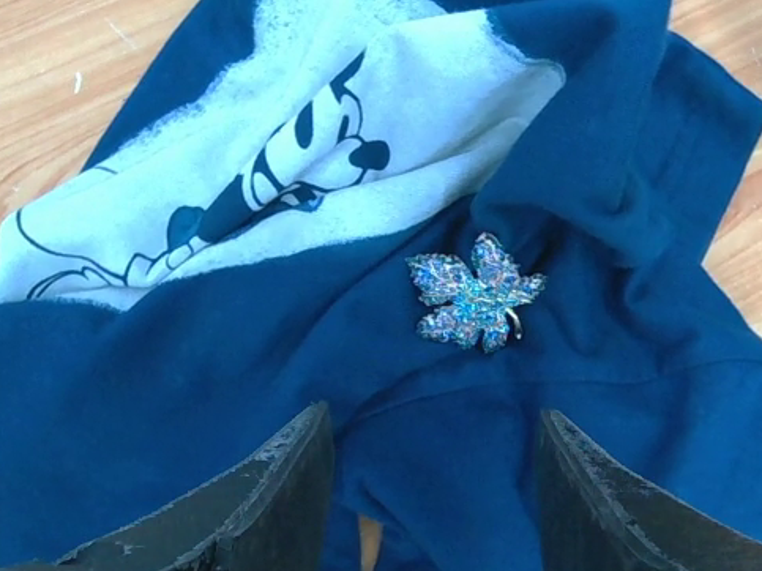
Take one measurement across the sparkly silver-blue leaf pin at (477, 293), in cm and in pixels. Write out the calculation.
Physical span ≈ 3.6 cm
Edges: (424, 301), (543, 285)
Span in the image = √((543 - 424)² + (301 - 285)²) = 120 px
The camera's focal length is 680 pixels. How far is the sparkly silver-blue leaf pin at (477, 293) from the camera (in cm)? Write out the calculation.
Depth = focal length · physical span / span in the image = 680 · 3.6 / 120 = 20.4 cm
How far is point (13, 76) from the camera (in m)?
0.234
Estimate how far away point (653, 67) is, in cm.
14.8
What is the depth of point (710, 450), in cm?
19.5
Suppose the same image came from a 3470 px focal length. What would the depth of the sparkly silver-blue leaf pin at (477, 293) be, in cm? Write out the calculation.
Depth = focal length · physical span / span in the image = 3470 · 3.6 / 120 = 104.1 cm
